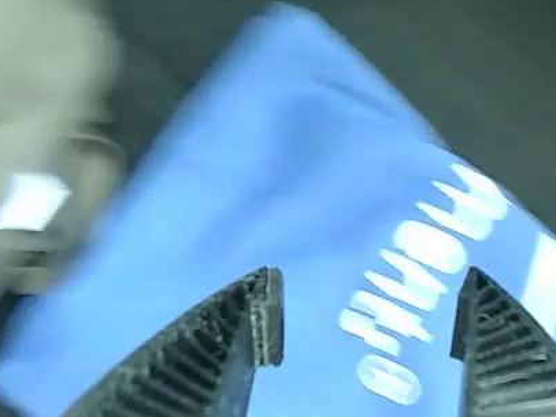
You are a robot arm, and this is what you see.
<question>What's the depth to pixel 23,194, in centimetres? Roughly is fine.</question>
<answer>23 cm.</answer>
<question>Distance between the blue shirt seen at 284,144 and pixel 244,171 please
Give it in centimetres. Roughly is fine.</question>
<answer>2 cm.</answer>
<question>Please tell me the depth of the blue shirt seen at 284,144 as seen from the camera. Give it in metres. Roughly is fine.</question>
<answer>0.22 m.</answer>
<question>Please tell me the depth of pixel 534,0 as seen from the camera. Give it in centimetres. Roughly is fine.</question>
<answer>21 cm.</answer>
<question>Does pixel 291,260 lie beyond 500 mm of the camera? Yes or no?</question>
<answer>No.</answer>
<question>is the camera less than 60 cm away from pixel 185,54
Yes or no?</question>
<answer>Yes.</answer>
